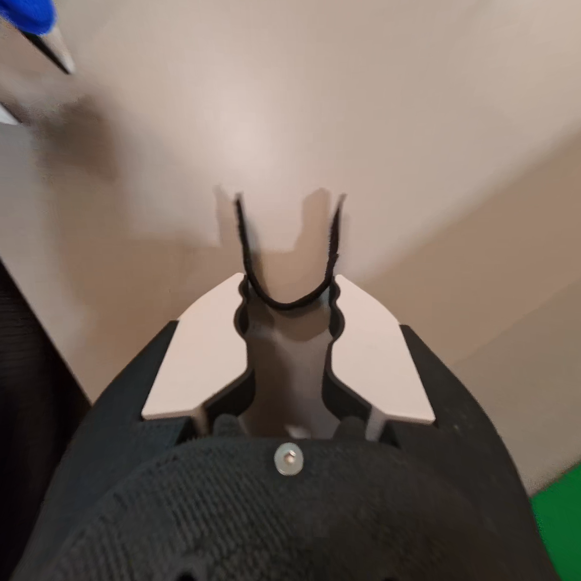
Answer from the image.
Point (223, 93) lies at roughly 0.17 m from the camera.
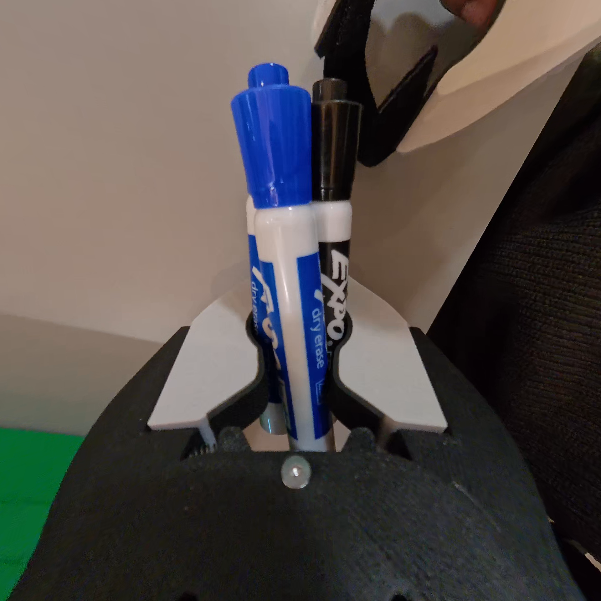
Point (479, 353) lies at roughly 0.22 m from the camera.
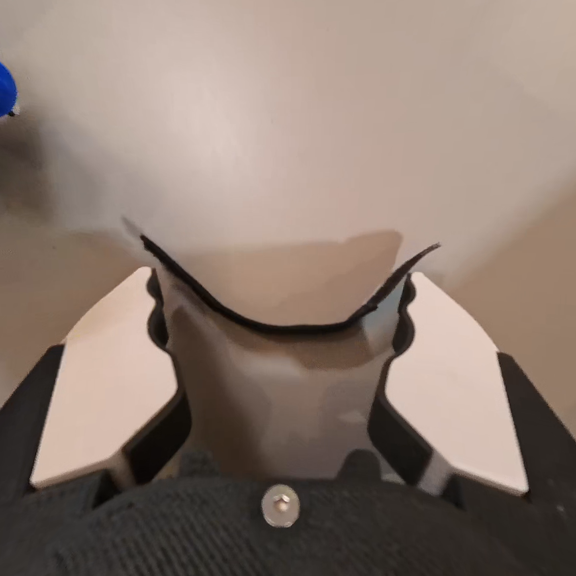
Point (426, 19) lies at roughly 0.17 m from the camera.
